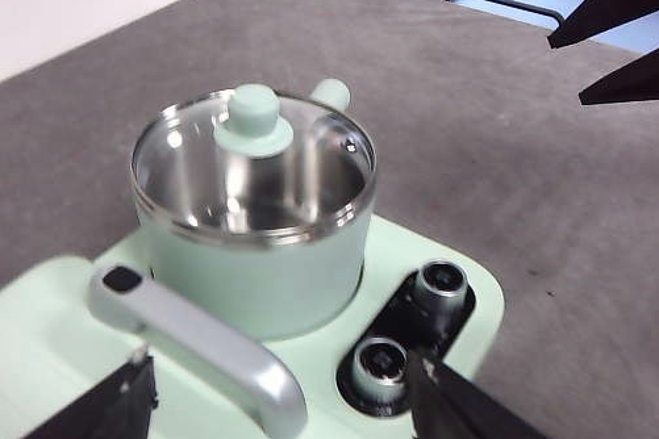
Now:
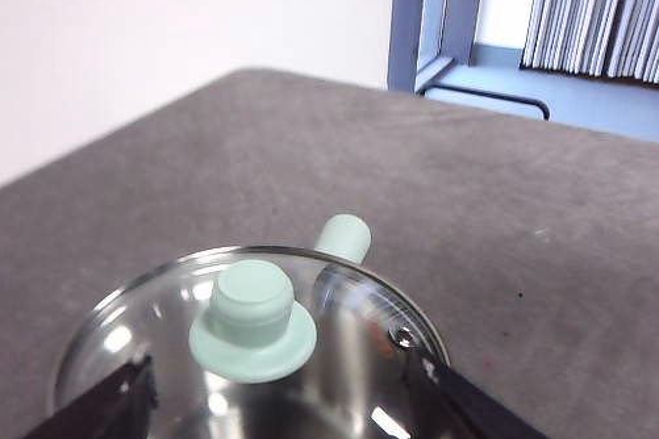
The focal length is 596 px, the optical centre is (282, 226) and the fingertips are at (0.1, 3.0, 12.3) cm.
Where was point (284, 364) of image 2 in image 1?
[271, 148]
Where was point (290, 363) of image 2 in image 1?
[274, 147]
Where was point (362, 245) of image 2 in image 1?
[343, 102]
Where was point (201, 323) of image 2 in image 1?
[222, 126]
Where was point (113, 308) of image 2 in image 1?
[172, 118]
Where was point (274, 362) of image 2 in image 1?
[264, 146]
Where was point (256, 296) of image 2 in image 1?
[256, 105]
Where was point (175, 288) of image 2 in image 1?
[208, 115]
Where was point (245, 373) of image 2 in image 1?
[246, 151]
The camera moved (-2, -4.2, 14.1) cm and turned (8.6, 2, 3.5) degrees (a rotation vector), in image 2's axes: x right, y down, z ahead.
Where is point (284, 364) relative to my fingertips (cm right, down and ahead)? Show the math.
Match in image 1: (271, 148)
Lens distortion: small
With the camera's turn undone = (271, 148) rotated by (-8.6, -2, -3.5) degrees = (248, 239)
Shift in y = 239 - 364 = -125 px
Pixels from centre = 239 - 226 = 13 px
Depth = (focal length · move down - pixels from centre · move ahead) / shift = (596 · (-4.2) - 13 · 14.1) / (-125) = (-2503.2 - 183.3) / (-125) = -2686.5 / (-125) = 21.5 cm
Right of the camera = (x - centre x) · depth / focal length = (284 - 282) · 21.5 / 596 = 0.1 cm
Down from the camera = (y - centre y) · depth / focal length = (364 - 226) · 21.5 / 596 = 5.0 cm
From the fingertips = (right, down, depth) - fingertips = (0.1, 5.0, 21.5) - (0.1, 3.0, 12.3) = (0.0, 2.0, 9.2) cm
Between the fingers? no
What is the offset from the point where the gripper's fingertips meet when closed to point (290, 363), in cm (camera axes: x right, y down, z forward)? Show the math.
Match in image 1: (274, 147)
Lens distortion: small
With the camera's turn undone = (274, 147) rotated by (-8.6, -2, -3.5) degrees = (251, 238)
Shift in y = 238 - 363 = -125 px
Pixels from centre = 238 - 226 = 12 px
Depth = (focal length · move down - pixels from centre · move ahead) / shift = (596 · (-4.2) - 12 · 14.1) / (-125) = (-2503.2 - 169.2) / (-125) = -2672.4 / (-125) = 21.4 cm
Right of the camera = (x - centre x) · depth / focal length = (290 - 282) · 21.4 / 596 = 0.3 cm
Down from the camera = (y - centre y) · depth / focal length = (363 - 226) · 21.4 / 596 = 4.9 cm
From the fingertips = (right, down, depth) - fingertips = (0.3, 4.9, 21.4) - (0.1, 3.0, 12.3) = (0.2, 1.9, 9.1) cm
Between the fingers? no
